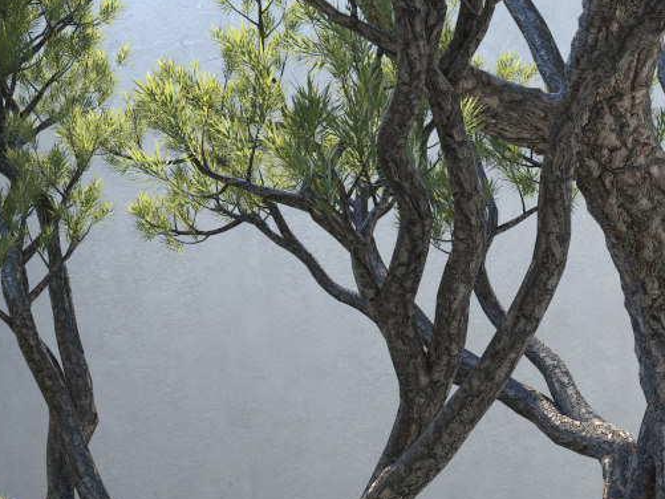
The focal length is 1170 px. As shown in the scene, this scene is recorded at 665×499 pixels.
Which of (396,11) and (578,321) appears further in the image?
(578,321)

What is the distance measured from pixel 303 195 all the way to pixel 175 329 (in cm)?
328

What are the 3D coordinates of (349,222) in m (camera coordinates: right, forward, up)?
(0.01, 0.97, 0.02)

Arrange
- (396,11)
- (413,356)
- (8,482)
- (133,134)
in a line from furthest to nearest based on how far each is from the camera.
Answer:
(8,482)
(133,134)
(413,356)
(396,11)

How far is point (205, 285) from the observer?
4258mm

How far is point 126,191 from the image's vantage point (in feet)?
14.0

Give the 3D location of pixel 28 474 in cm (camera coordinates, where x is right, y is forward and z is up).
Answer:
(-112, 423, -83)

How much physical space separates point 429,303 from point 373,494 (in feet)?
10.8

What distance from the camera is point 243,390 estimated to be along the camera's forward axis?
168 inches

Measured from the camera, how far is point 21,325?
5.11 feet

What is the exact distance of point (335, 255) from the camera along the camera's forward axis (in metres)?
4.27

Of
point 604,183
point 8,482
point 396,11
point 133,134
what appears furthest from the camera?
point 8,482

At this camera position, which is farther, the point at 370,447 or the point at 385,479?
the point at 370,447

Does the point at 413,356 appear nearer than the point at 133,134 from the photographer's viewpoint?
Yes

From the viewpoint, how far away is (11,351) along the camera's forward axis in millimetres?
4240

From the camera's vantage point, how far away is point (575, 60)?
136 centimetres

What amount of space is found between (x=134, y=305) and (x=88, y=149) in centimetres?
251

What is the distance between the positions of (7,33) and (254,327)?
2.62 metres

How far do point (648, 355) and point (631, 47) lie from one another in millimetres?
750

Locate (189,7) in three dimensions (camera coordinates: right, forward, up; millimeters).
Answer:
(-523, 4274, 882)

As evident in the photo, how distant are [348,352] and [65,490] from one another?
274 centimetres

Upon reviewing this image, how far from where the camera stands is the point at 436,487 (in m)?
4.27

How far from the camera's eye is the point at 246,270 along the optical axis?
4.26 metres
